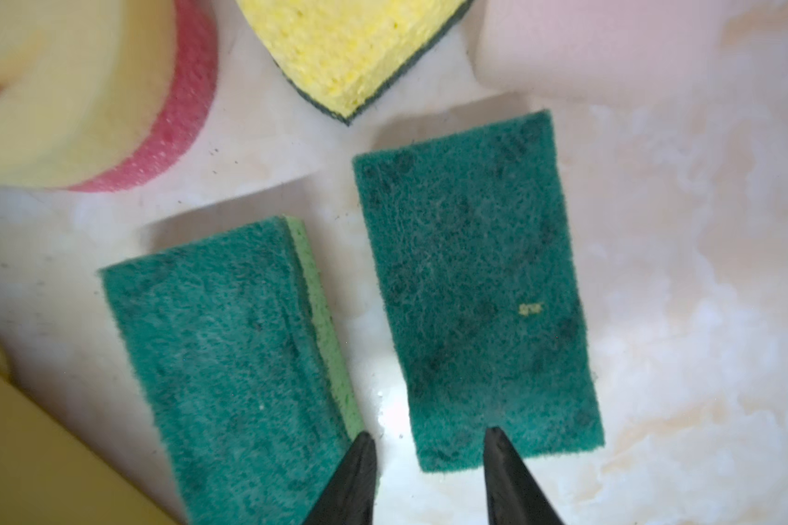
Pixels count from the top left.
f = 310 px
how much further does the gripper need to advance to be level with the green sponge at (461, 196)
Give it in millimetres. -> 39 millimetres or so.
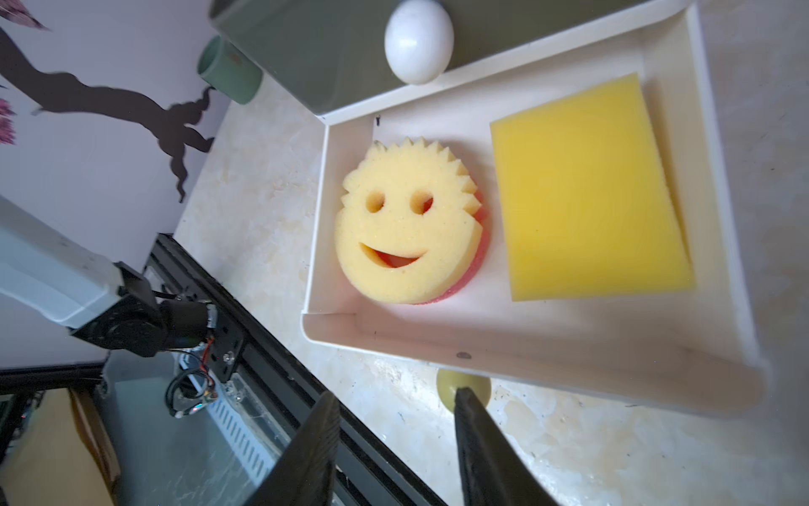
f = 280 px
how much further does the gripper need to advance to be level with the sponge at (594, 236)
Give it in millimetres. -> 60 millimetres or so.
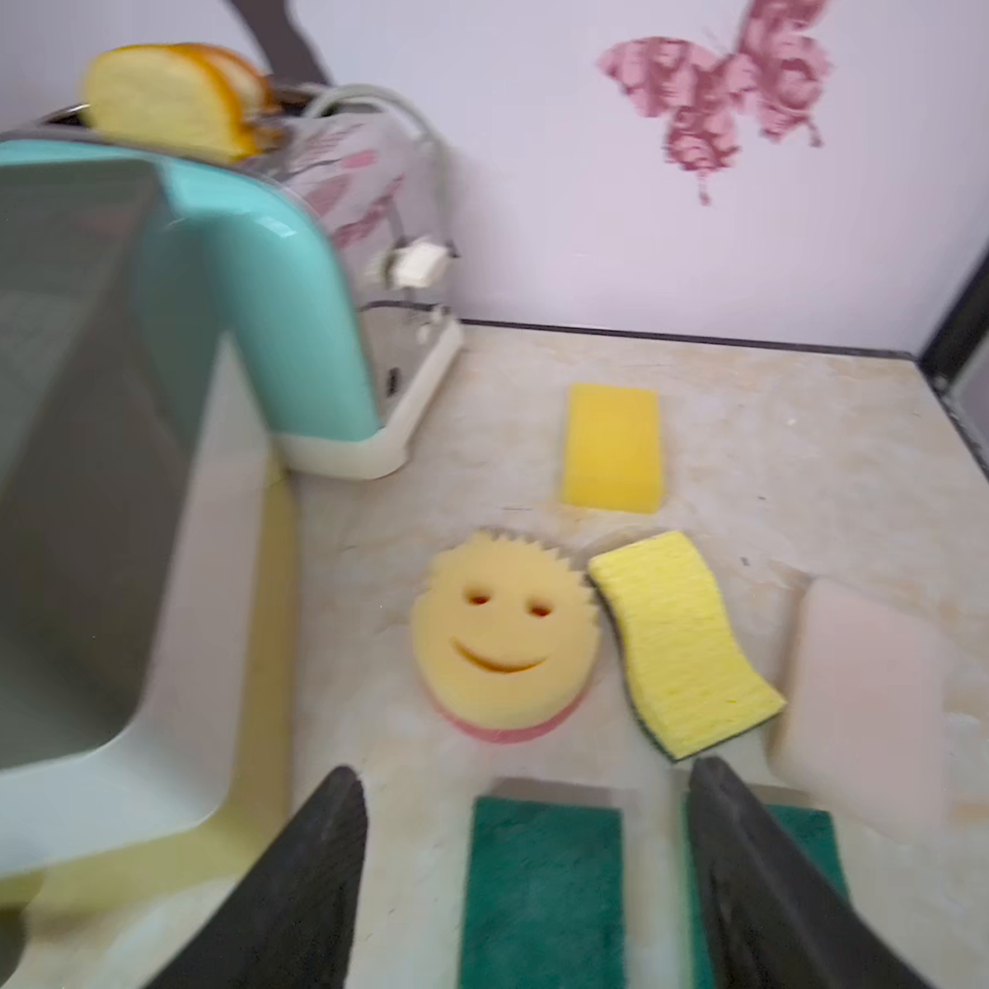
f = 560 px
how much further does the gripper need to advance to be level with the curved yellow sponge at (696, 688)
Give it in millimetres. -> 157 millimetres or so.
